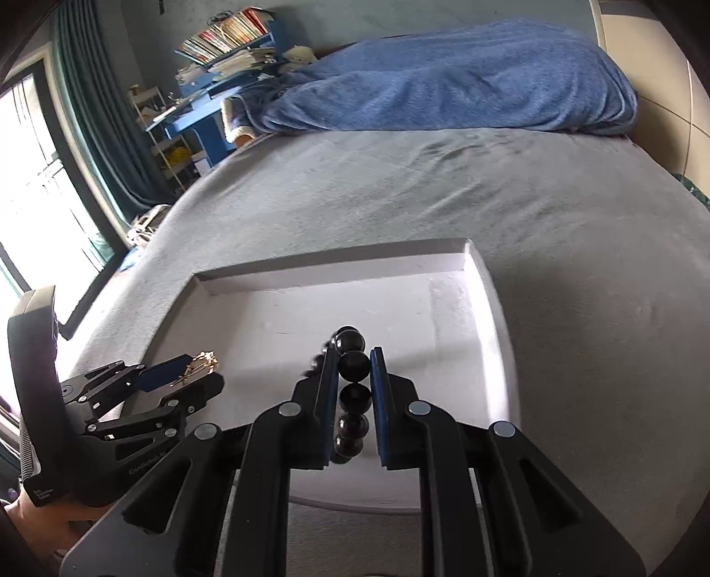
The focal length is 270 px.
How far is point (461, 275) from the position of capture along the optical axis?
216 mm

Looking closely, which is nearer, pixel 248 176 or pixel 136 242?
pixel 248 176

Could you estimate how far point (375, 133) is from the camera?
0.65m

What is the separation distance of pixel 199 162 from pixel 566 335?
2107 millimetres

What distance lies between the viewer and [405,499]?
0.390 feet

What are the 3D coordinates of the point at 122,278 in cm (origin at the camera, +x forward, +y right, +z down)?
(128.2, -145.8, -8.7)

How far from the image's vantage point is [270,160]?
2.119 ft

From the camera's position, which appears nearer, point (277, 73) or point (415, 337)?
point (415, 337)

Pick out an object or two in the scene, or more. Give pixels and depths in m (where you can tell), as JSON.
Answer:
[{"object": "white tray", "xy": [443, 266], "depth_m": 0.220}, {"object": "gold hair clip", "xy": [199, 362], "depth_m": 0.193}, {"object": "dark bead bracelet", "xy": [353, 363]}]

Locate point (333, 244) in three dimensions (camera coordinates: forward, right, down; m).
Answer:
(0.309, -0.020, -0.054)

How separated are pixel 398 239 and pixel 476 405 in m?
0.19

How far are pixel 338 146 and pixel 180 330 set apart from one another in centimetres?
54.7

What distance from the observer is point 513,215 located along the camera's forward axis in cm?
27.3

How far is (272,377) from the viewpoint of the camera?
199 mm

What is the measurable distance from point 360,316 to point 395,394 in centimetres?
13.5

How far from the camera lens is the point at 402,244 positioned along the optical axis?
216mm

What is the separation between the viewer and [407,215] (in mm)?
316

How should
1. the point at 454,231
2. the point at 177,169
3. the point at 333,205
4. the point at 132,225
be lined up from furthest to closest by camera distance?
1. the point at 177,169
2. the point at 132,225
3. the point at 333,205
4. the point at 454,231
